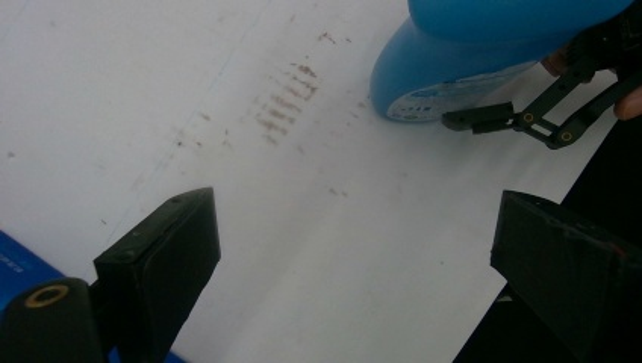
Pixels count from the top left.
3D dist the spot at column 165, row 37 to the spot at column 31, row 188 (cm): 17.7
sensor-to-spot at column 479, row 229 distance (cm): 27.5
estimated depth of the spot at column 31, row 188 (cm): 28.4
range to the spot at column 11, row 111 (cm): 28.5
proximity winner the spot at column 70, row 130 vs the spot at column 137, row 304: spot at column 137, row 304
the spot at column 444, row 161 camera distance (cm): 27.7
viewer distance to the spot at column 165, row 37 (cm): 28.3
